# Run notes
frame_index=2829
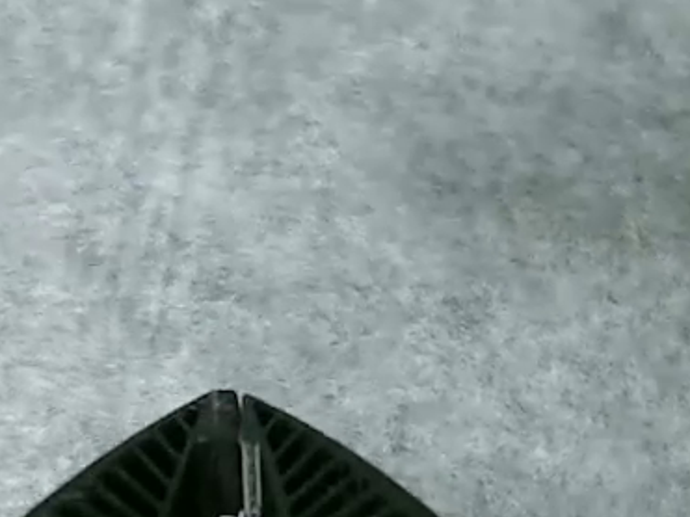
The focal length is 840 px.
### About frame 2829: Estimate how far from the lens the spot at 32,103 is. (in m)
Approximately 0.182 m.

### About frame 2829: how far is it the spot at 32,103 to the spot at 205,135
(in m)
Approximately 0.039 m.

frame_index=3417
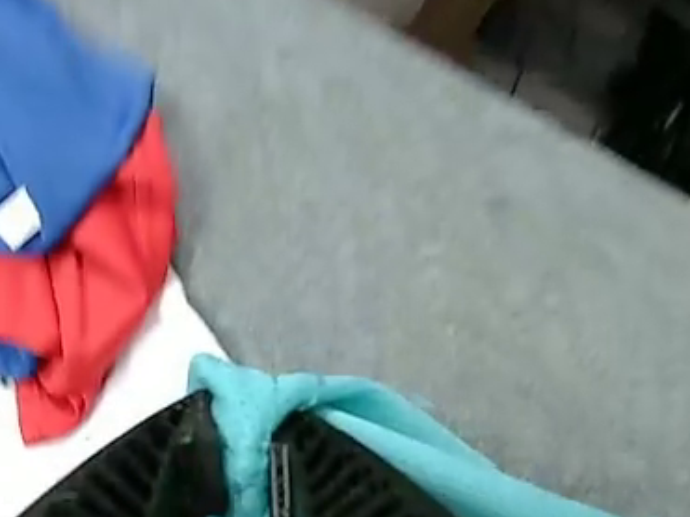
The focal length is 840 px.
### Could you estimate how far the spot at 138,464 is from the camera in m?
Approximately 0.113 m.

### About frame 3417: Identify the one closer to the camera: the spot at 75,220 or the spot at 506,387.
The spot at 75,220.

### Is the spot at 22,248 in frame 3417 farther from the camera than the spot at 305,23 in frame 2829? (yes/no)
Yes.

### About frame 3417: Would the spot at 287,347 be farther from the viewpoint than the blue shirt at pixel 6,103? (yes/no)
Yes.

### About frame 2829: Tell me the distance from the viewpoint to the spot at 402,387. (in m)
Approximately 0.200 m.

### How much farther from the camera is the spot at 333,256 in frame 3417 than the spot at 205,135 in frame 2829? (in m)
0.258 m.

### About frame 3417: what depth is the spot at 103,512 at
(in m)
Approximately 0.101 m.

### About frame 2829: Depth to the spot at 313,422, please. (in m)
Approximately 0.201 m.

